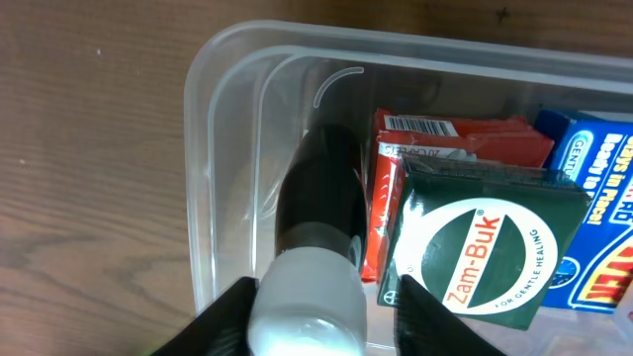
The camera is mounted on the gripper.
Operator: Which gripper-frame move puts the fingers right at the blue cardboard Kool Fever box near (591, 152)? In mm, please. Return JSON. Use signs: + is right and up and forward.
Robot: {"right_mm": 108, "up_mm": 26, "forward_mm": 47}
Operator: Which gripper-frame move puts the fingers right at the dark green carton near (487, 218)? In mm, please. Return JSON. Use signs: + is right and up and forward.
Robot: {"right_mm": 57, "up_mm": 14, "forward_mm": 19}
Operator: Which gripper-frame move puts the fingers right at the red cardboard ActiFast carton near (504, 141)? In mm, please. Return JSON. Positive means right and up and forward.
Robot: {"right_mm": 73, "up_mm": 30, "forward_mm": 48}
